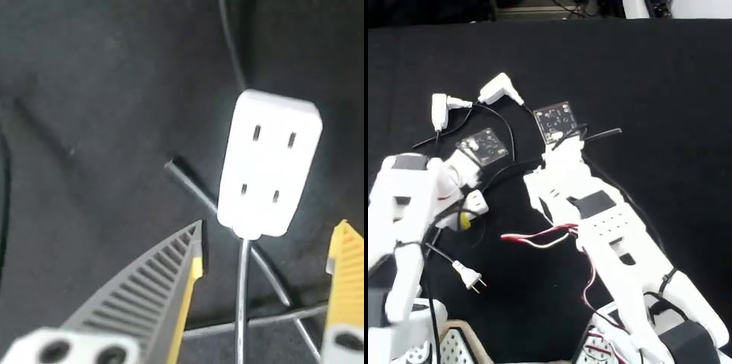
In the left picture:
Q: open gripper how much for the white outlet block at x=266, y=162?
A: Approximately 2.9 centimetres.
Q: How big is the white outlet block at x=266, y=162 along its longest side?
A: I make the white outlet block at x=266, y=162 about 5.6 centimetres.
